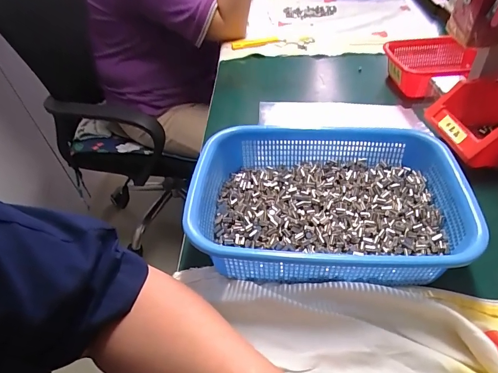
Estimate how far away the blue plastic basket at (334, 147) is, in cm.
38.1
